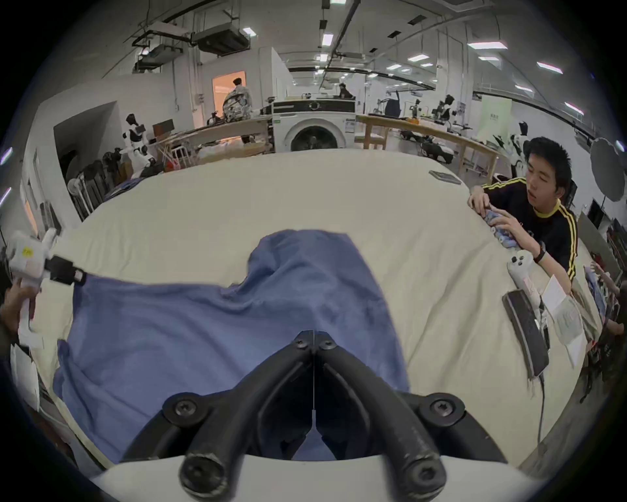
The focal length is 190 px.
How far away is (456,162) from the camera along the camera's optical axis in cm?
310.3

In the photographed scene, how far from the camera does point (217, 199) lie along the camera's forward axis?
457 millimetres

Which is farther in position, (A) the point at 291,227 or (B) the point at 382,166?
(B) the point at 382,166

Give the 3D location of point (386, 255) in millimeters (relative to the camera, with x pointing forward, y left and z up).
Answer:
(287, -120, -6)

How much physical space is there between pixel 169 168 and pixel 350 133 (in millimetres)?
4192

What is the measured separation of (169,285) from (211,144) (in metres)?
2.113

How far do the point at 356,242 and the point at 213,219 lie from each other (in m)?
0.315

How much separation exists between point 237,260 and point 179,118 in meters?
6.521

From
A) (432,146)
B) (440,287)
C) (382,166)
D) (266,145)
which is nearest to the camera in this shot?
(440,287)

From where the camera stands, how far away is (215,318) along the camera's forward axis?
213 mm

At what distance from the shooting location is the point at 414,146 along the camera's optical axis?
443.4 cm

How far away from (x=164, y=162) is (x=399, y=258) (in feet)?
16.164

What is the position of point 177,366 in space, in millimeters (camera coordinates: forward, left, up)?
(159, 169, -143)

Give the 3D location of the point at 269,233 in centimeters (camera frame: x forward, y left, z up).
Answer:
(33.7, 8.2, 3.3)

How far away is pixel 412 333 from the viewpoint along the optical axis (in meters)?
0.191

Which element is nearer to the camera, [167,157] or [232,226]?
[232,226]

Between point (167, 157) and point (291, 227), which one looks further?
point (167, 157)

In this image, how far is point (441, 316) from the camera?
0.200m

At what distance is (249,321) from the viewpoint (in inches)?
8.40

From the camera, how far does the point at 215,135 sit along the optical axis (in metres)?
1.182

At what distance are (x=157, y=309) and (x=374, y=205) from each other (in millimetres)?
471

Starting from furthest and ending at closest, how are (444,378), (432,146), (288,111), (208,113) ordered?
(208,113), (432,146), (288,111), (444,378)

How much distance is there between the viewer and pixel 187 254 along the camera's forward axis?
0.985ft
